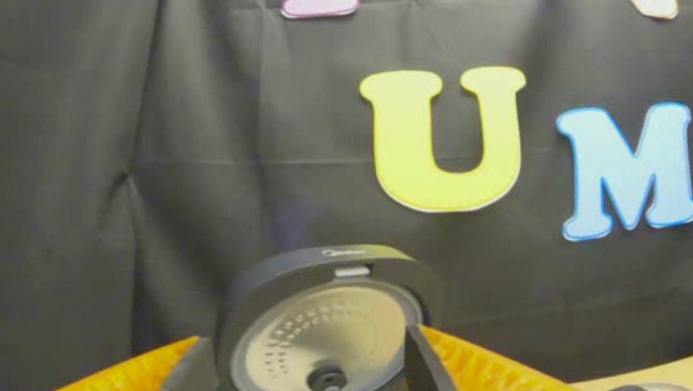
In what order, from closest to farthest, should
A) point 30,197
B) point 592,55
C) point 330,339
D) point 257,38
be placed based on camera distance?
point 330,339, point 30,197, point 592,55, point 257,38

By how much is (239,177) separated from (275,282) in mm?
603

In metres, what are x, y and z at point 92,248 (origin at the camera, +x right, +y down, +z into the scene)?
(-0.552, 0.156, 0.798)

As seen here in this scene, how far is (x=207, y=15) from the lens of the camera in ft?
3.214

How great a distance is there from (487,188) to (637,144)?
39.0 centimetres

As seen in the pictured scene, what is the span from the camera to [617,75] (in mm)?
798

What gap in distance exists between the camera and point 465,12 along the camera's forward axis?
0.873 m

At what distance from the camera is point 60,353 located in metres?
0.677

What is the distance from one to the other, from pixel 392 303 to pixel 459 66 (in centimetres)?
64.9

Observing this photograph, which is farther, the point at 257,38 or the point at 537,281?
the point at 257,38

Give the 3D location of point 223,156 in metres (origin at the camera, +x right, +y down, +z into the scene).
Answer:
(-0.282, -0.096, 0.926)

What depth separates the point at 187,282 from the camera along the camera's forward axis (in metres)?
0.931

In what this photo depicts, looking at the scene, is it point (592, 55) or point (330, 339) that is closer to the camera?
point (330, 339)

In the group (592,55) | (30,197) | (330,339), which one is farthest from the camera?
(592,55)

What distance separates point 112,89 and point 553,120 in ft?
3.383

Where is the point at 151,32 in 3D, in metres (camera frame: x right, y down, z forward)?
(-0.544, -0.501, 0.986)

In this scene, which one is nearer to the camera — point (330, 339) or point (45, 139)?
point (330, 339)

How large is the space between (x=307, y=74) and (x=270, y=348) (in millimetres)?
715

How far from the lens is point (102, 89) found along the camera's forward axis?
83.3 cm

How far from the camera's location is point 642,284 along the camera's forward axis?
2.555ft

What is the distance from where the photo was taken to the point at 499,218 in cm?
85.0

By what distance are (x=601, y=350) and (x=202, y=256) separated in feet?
3.195

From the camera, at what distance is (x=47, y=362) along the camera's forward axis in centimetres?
64.1
